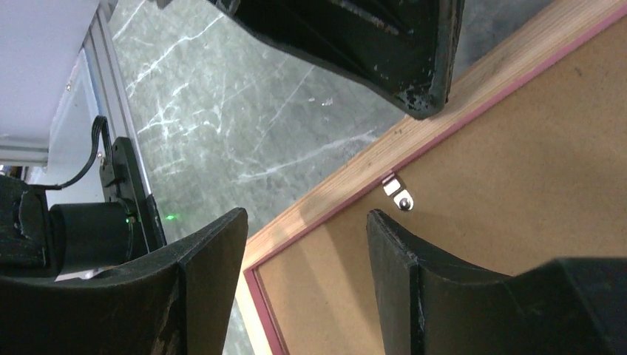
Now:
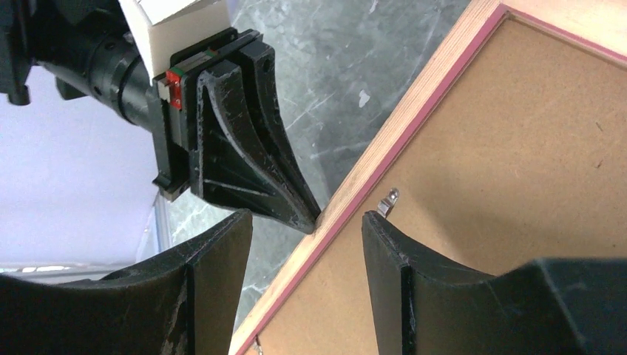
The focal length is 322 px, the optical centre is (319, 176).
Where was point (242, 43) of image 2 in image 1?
moved
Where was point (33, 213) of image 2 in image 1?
out of view
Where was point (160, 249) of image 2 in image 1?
[101, 111]
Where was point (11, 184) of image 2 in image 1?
out of view
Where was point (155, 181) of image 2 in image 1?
moved
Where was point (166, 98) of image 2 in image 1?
out of view
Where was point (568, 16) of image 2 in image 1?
out of view
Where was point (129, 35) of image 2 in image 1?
out of view
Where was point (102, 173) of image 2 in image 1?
out of view
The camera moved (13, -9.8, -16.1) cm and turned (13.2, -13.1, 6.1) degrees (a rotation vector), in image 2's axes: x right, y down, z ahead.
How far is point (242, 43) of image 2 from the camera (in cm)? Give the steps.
In image 1: it moved, so can't triangulate
Depth by eye ≈ 17.6 cm
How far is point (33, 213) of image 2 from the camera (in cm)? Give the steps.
In image 1: out of view, so can't triangulate
Depth by eye ≈ 58.8 cm
